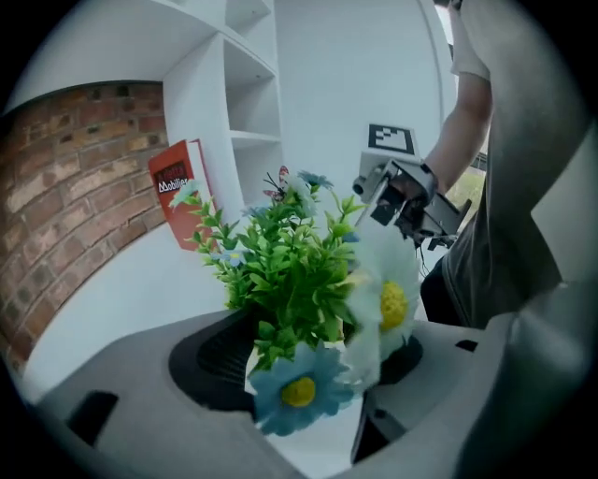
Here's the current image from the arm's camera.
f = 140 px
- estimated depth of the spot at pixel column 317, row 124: 405 mm
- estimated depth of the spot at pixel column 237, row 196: 294 mm
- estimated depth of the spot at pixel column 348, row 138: 403 mm
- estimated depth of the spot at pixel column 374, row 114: 342 mm
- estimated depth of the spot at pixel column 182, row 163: 200 mm
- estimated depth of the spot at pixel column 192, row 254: 318 mm
